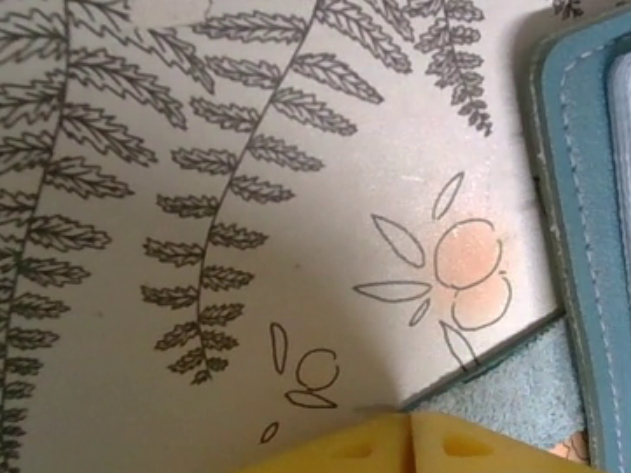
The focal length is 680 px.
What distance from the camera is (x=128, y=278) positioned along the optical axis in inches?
2.97

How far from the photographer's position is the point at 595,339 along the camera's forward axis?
0.095 m

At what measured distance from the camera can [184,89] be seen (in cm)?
7.1

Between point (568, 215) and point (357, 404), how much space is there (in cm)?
3.8

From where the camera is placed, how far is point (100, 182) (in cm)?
7.1

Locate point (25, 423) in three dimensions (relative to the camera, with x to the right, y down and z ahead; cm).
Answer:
(-3.0, 2.0, 7.7)

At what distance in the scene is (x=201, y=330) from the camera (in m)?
0.080

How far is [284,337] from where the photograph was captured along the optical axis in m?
0.085

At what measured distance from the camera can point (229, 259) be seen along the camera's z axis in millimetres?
79

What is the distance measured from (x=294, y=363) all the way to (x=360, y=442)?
12 mm

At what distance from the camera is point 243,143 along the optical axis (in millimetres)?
75

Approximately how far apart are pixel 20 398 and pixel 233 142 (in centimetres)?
3.5

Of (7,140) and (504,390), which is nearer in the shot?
(7,140)

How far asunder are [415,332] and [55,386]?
0.043 metres

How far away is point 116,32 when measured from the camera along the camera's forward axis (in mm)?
67

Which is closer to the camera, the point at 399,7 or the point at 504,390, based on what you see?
the point at 399,7

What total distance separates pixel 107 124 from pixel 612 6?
0.213 ft

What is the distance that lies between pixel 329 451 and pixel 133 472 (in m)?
0.023

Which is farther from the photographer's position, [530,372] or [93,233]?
[530,372]

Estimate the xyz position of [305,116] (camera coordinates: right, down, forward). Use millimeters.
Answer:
(-1, -13, 76)

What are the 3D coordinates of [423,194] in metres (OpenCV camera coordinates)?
(0.014, -0.005, 0.085)
